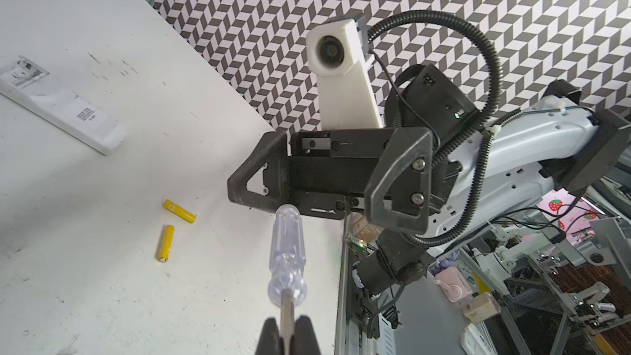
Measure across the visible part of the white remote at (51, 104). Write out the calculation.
Real size ~ 4.6 cm
Edge pixels: (43, 118), (63, 86)
Size in pixels = sqrt((63 - 43)**2 + (118 - 86)**2) = 38 px
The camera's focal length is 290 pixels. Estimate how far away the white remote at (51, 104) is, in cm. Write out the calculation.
Depth = focal length * real size / size in pixels = 290 * 4.6 / 38 = 35.1 cm
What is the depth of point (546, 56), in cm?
63.9
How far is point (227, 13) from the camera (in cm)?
75.5
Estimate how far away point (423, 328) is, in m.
0.63
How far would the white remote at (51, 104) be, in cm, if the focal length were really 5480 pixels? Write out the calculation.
Depth = focal length * real size / size in pixels = 5480 * 4.6 / 38 = 663.4 cm
